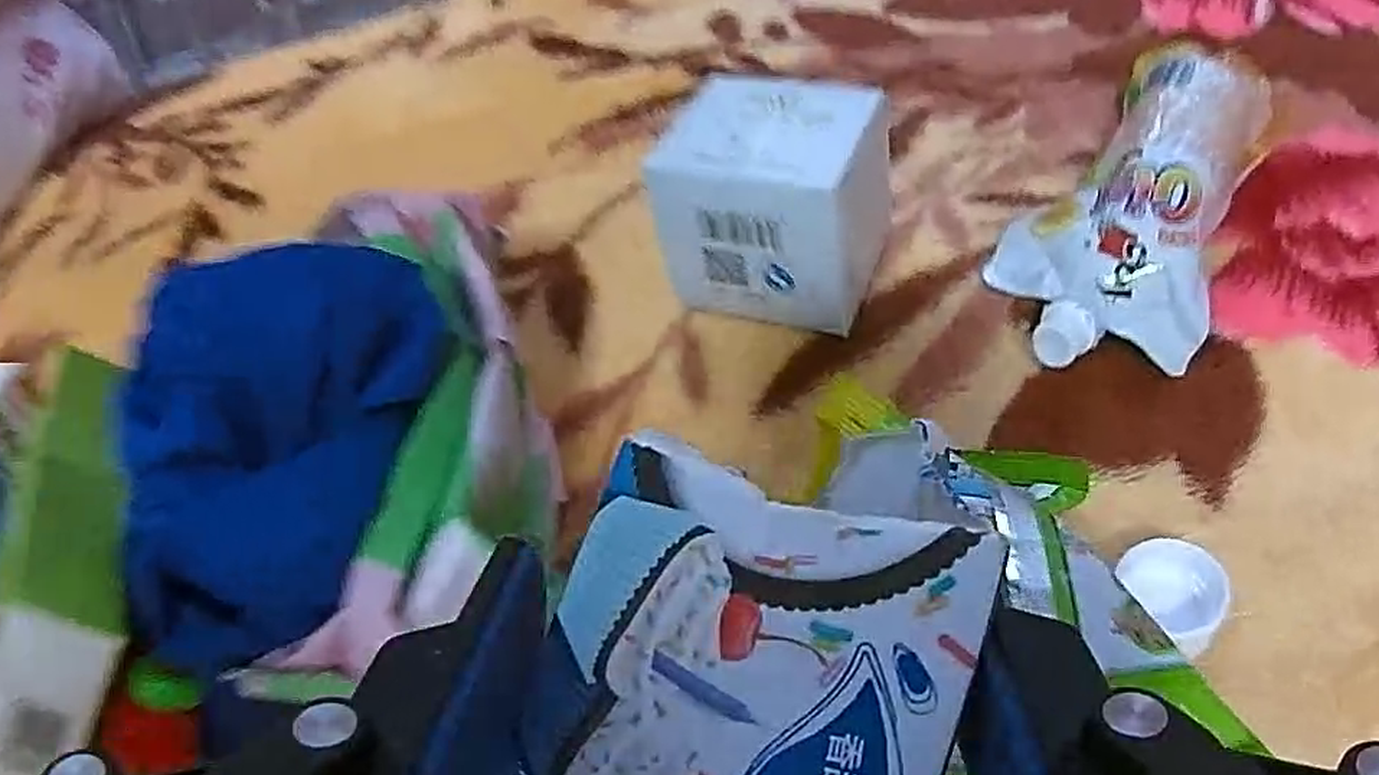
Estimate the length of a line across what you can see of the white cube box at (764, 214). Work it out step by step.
Actual size: about 8.2 cm
Edges: (757, 321), (775, 78)
Size in the image = sqrt((775 - 757)^2 + (321 - 78)^2) = 244 px
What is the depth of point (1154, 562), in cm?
20.4
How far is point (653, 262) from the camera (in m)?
0.332
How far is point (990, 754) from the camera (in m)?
0.082
